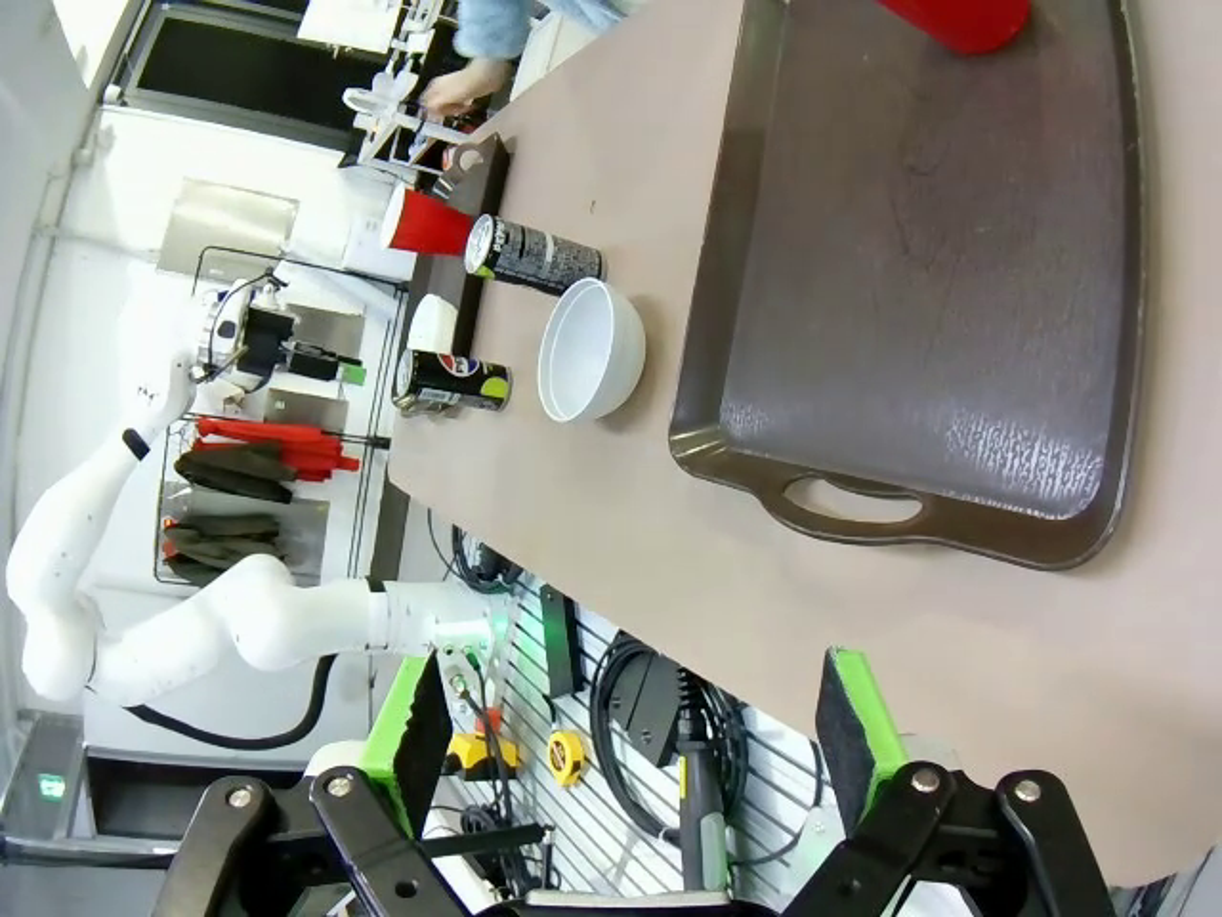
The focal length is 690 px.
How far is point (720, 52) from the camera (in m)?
0.49
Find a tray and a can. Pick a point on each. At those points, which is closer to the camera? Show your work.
Tray: pixel (913, 325), depth ≈ 32.2 cm
Can: pixel (510, 253), depth ≈ 54.4 cm
Compare the depths: 32.2 < 54.4
Closer: tray
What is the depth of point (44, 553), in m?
0.66
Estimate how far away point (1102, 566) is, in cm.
23.2
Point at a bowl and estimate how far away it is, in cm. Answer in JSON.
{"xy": [583, 335], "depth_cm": 57.2}
